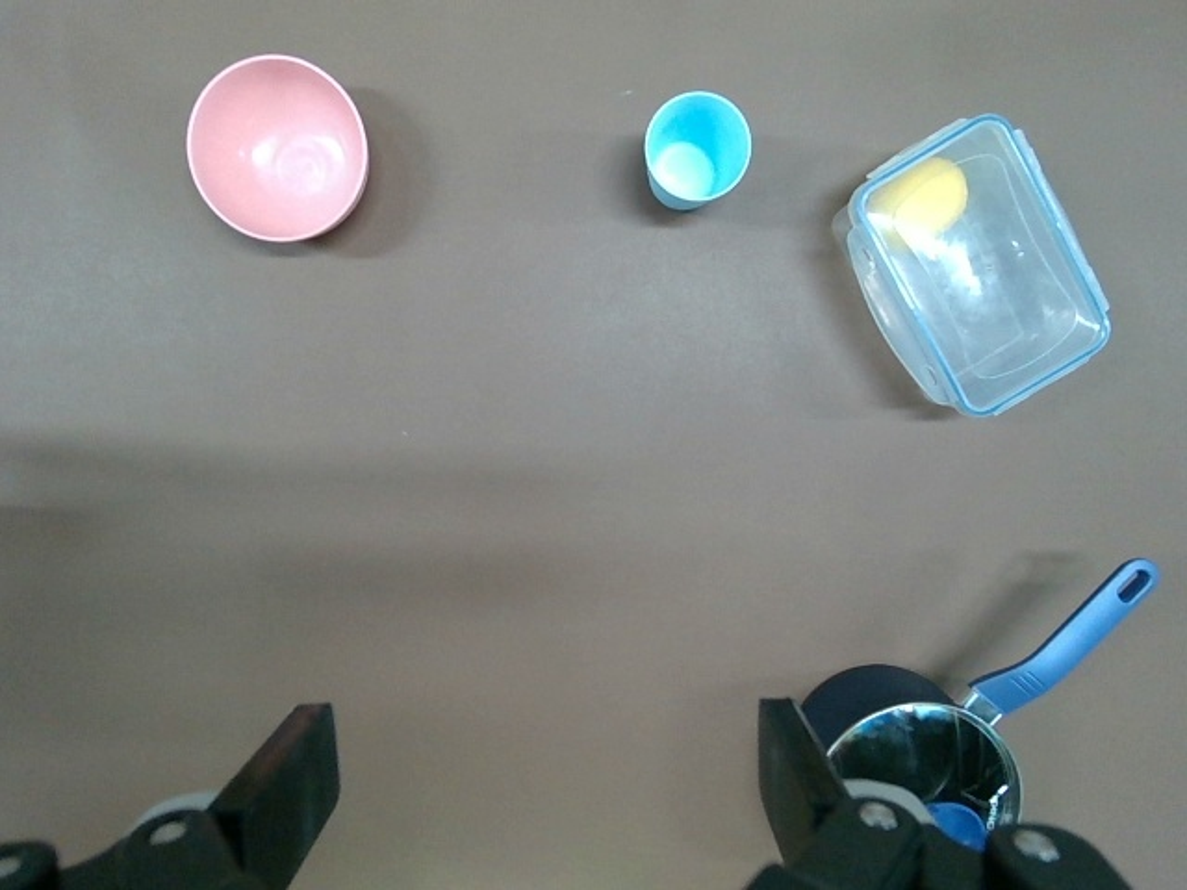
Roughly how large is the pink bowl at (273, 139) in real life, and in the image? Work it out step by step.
Physical size ≈ 13.3 cm
Edge pixels: (278, 56), (278, 240)
Size in the image = 240 - 56 = 184 px
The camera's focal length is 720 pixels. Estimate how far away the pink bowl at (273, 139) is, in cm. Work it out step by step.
Distance from the camera = focal length × physical size / size in the image = 720 × 13.3 / 184 = 52.0 cm
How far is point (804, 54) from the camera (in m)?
0.58
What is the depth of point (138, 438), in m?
0.61
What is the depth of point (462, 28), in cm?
57.4
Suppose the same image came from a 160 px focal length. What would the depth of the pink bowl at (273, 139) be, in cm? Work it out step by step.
Distance from the camera = focal length × physical size / size in the image = 160 × 13.3 / 184 = 11.6 cm
